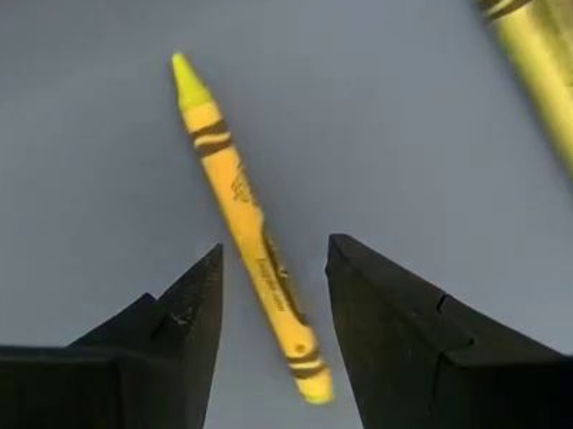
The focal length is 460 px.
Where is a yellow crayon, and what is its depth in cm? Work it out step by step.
Pixel: (241, 208)
Edge pixels: (174, 54), (324, 402)
Apparent span = sqrt((324 - 174)^2 + (402 - 54)^2) = 379 px
Physical span: about 9.4 cm
Distance from the camera = focal length * physical span / apparent span = 460 * 9.4 / 379 = 11.4 cm
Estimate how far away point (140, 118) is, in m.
0.111
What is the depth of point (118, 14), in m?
0.108
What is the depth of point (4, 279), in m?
0.110
